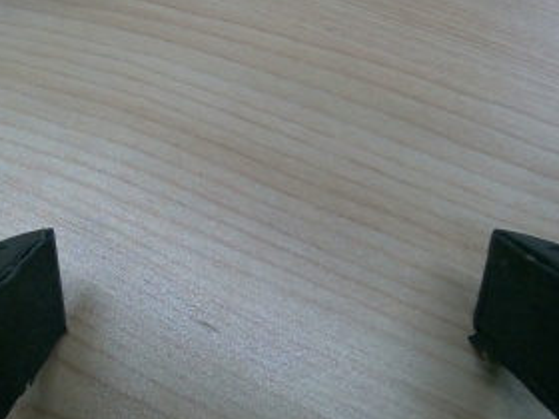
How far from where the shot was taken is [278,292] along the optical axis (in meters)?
0.099

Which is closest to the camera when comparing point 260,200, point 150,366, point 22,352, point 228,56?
point 22,352

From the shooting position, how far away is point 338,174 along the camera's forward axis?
116 mm

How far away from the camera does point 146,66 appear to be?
0.420ft

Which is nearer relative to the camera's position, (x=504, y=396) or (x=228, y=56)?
(x=504, y=396)

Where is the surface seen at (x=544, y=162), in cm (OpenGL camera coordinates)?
(7.0, 1.2, -12.4)

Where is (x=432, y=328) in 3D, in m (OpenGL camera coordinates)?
(0.033, -0.026, -0.099)

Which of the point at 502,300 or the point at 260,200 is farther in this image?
the point at 260,200

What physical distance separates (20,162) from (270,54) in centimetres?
7.9

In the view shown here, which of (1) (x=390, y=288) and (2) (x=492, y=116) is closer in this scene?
(1) (x=390, y=288)

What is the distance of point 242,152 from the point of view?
0.382 feet

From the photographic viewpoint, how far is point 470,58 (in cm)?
14.0

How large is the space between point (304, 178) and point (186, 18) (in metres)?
0.070

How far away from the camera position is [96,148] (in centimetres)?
11.3

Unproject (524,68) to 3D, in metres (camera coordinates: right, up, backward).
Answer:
(0.073, 0.043, -0.140)

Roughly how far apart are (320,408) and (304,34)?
0.108m

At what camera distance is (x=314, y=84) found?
13.0cm

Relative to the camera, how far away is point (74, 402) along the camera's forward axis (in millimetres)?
84

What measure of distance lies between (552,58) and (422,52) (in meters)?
0.040

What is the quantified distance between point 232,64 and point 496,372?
0.104m

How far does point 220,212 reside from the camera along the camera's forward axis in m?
0.107

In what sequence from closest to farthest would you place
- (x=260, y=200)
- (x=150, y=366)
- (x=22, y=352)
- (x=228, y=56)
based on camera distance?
(x=22, y=352), (x=150, y=366), (x=260, y=200), (x=228, y=56)

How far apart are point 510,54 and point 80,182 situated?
13.3 centimetres
